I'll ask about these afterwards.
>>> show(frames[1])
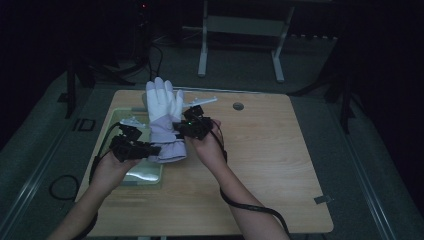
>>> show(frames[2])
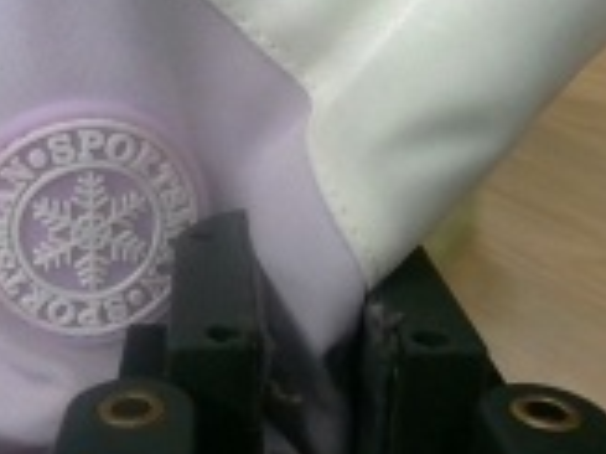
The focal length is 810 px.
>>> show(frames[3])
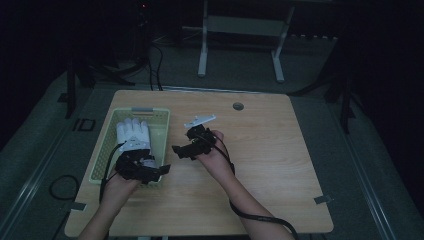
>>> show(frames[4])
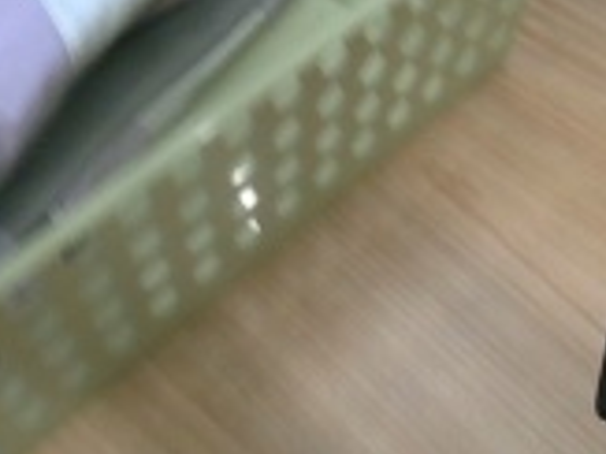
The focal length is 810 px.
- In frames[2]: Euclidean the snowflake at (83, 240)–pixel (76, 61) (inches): 0.8
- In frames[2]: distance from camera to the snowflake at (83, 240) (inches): 3.6
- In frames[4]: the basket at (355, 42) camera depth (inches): 7.5
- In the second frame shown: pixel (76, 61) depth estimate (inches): 3.3
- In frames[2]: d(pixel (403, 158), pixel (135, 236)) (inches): 1.3
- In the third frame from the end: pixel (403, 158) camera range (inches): 3.6
